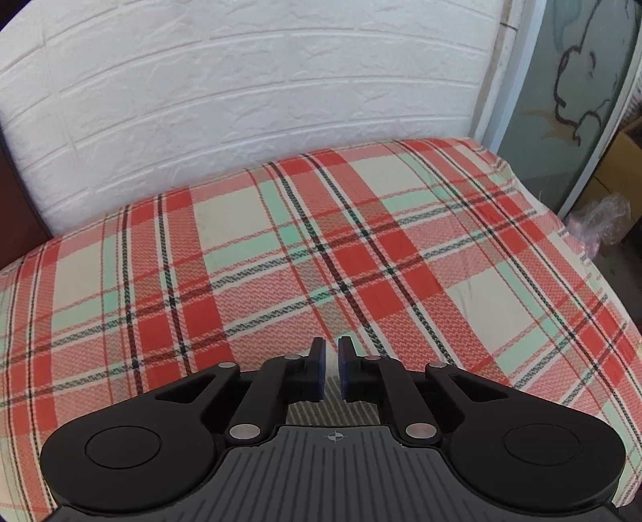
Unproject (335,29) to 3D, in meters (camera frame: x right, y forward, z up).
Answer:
(0.003, 0.297, 0.316)

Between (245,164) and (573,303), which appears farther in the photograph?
(245,164)

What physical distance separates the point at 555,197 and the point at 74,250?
150.2cm

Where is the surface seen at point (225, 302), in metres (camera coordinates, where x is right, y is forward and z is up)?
(-0.095, 0.254, -0.026)

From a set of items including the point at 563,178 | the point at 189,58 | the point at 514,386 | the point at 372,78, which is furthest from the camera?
the point at 563,178

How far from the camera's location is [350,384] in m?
0.103

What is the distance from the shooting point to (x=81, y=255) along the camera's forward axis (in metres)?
0.268

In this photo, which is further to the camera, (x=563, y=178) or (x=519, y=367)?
(x=563, y=178)

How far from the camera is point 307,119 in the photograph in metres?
0.394

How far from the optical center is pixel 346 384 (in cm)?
10.3

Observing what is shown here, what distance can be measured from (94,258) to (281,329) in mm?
244

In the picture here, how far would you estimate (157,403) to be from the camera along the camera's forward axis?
6.4cm

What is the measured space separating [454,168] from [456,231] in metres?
0.133

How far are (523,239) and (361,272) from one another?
22.4 cm

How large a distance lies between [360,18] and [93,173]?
0.409 m

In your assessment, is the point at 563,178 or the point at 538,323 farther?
the point at 563,178

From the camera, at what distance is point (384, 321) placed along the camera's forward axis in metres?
0.254

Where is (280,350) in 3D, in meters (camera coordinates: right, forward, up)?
(-0.041, 0.232, -0.062)

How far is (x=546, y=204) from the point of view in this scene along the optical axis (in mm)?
997

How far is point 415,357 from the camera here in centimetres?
23.6

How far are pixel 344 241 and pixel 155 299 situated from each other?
19.6 centimetres

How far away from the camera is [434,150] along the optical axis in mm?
423

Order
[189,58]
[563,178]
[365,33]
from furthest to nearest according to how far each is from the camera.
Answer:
1. [563,178]
2. [365,33]
3. [189,58]
